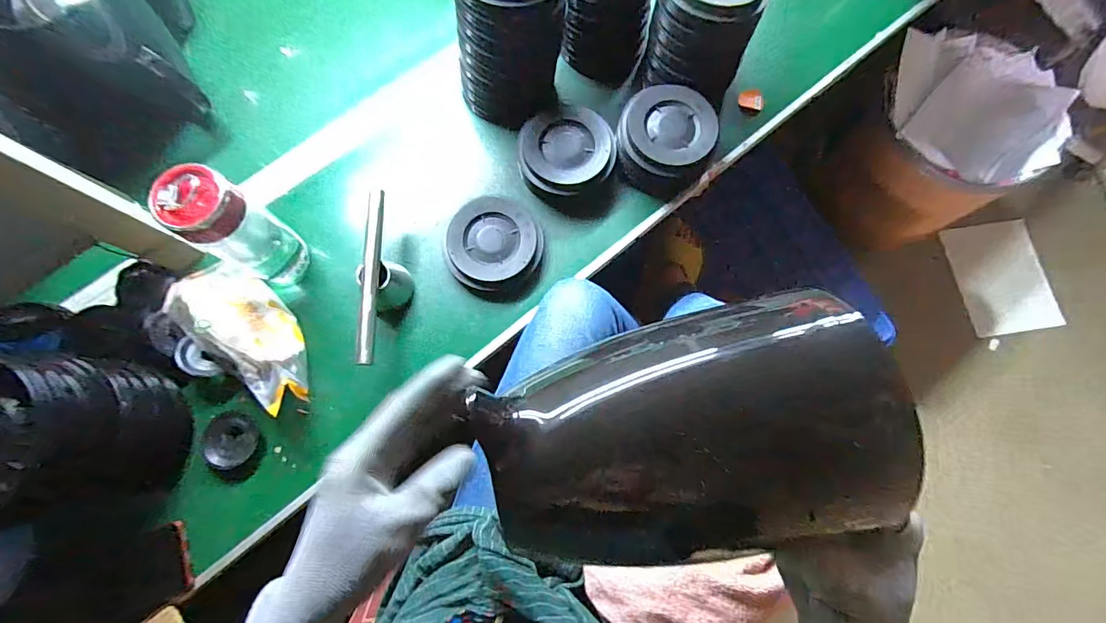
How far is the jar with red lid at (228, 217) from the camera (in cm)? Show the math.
Opposite edges: (154, 179), (308, 265)
Physical size: about 19.1 cm
Size in the image = sqrt((308 - 154)^2 + (265 - 179)^2) = 176 px
Focal length: about 470 px
Distance = focal length * physical size / size in the image = 470 * 19.1 / 176 = 51.0 cm
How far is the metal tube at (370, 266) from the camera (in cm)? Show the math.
Opposite edges: (375, 190), (365, 365)
Physical size: about 19.7 cm
Size in the image = sqrt((375 - 365)^2 + (365 - 190)^2) = 175 px
Distance = focal length * physical size / size in the image = 470 * 19.7 / 175 = 52.9 cm
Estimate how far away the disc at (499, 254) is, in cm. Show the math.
Opposite edges: (493, 195), (494, 300)
Physical size: about 13.1 cm
Size in the image = sqrt((494 - 493)^2 + (300 - 195)^2) = 105 px
Distance = focal length * physical size / size in the image = 470 * 13.1 / 105 = 58.6 cm
